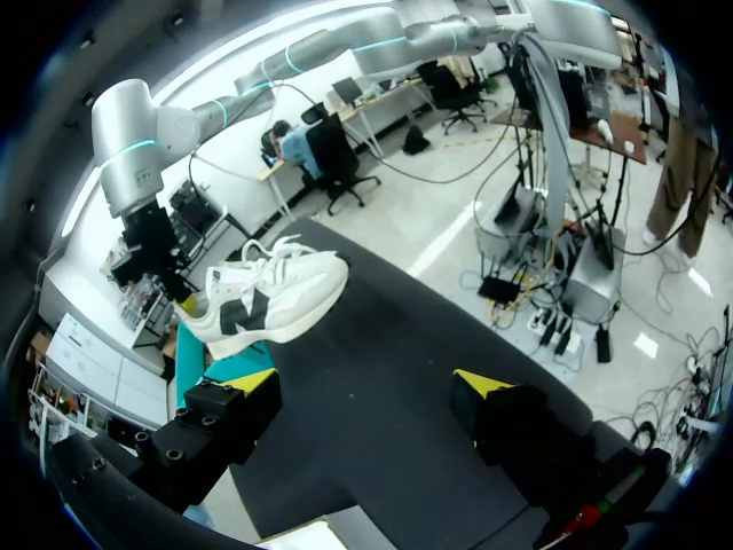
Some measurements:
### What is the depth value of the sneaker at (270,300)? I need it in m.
0.305

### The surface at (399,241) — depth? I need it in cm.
181.1

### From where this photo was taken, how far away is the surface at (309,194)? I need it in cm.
332.0

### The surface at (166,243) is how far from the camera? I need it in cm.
24.8

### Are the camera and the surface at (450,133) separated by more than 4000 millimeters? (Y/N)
N.

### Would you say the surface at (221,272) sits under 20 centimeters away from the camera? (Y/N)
N.

